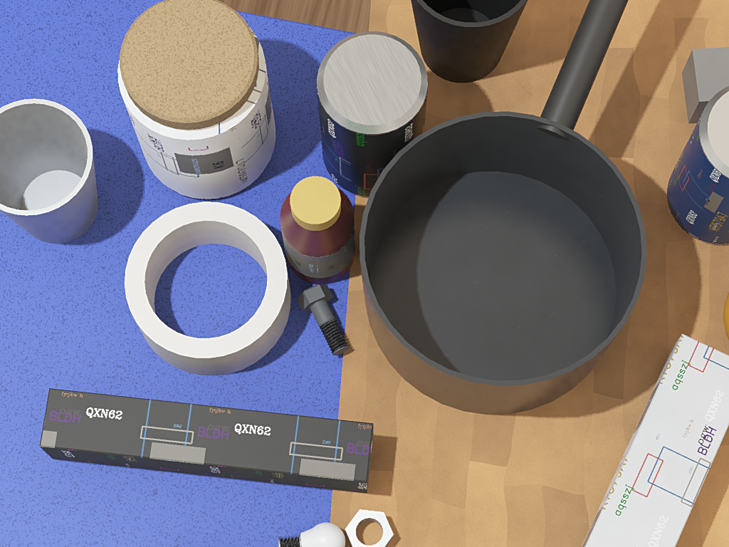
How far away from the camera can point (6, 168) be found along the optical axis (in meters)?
1.065

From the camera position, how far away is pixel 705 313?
107.8 cm

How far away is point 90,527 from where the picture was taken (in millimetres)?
1042

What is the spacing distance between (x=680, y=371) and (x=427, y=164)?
0.203m

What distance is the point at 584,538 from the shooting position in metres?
1.037

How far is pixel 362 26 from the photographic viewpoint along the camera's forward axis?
186.4cm

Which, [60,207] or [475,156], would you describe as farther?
[475,156]

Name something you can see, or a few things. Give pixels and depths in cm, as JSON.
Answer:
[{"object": "nut", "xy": [369, 517], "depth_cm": 102.8}, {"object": "can", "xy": [369, 106], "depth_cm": 98.8}]

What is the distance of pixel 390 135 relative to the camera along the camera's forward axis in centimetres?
99.5

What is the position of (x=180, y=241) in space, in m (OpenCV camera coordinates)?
(-0.118, -0.020, 1.071)

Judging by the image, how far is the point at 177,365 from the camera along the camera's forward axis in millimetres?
1061

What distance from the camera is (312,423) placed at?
3.327ft

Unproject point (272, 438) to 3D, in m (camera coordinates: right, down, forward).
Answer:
(-0.056, 0.099, 1.012)

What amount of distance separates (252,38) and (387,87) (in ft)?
0.279

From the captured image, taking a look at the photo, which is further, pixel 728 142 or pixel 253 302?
pixel 253 302

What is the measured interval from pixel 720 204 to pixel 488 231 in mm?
154

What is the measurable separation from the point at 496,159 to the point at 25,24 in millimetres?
334
